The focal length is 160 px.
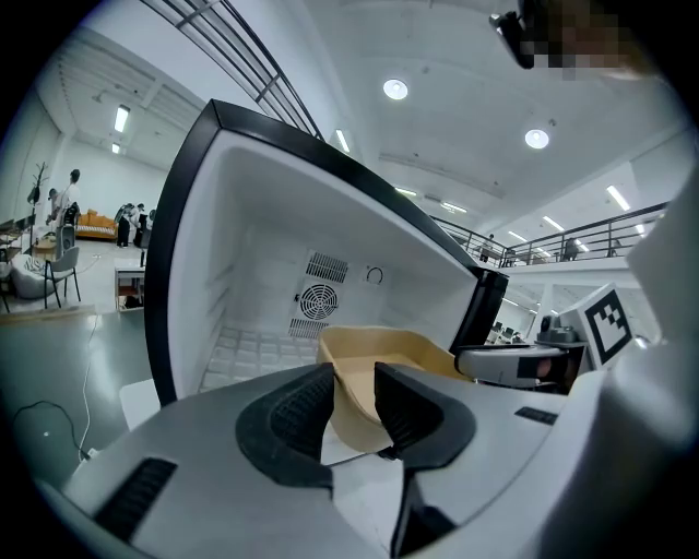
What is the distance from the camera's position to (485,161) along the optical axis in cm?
306.2

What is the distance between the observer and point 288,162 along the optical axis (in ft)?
0.304

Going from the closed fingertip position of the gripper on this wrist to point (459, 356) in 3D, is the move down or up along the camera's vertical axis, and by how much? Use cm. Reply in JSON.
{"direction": "down", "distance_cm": 2.1}

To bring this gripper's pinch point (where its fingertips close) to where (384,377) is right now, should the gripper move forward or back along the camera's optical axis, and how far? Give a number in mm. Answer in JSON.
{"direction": "back", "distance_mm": 22}

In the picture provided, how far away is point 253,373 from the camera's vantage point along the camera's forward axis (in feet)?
0.619

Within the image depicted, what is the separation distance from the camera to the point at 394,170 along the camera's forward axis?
4.976 meters

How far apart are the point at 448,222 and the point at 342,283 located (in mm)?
6224

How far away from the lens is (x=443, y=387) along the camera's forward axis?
0.060 metres

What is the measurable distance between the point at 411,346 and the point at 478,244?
6502 millimetres

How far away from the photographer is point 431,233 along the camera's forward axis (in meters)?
0.167

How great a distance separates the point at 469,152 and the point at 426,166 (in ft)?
4.796

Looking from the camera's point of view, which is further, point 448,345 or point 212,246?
point 448,345

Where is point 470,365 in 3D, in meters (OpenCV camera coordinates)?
(0.109, 0.078, 0.124)

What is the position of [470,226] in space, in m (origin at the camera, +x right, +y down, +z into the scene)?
(4.290, -2.015, 5.113)

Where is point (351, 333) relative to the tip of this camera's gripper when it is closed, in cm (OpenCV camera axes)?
(-0.9, -0.3, 4.5)

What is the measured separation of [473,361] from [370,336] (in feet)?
0.337

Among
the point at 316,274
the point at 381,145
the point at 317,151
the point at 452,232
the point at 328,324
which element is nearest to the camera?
the point at 317,151

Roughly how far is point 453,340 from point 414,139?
541.3 cm

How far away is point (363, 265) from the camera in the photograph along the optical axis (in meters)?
0.382

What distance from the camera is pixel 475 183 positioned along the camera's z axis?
4.004 m

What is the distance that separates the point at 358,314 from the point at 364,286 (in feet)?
0.244

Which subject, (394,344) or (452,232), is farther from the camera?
(452,232)

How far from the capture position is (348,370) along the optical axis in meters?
0.143

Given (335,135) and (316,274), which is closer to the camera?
(316,274)

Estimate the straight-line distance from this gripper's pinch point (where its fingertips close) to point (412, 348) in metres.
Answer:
0.107

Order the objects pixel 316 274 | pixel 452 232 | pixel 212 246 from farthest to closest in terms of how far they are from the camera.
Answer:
pixel 452 232, pixel 316 274, pixel 212 246

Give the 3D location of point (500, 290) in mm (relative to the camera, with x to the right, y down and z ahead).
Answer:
(258, 17, 230)
